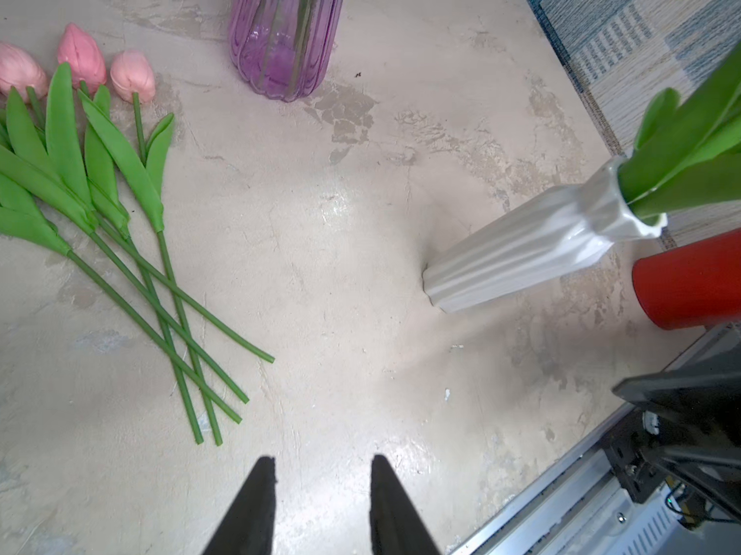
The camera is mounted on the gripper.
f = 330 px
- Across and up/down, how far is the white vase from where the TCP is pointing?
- right: 15.8 cm and up: 1.5 cm
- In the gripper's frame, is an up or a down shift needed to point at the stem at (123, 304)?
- down
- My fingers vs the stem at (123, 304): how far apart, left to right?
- left: 15.4 cm
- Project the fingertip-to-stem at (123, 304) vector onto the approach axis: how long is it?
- about 15.7 cm
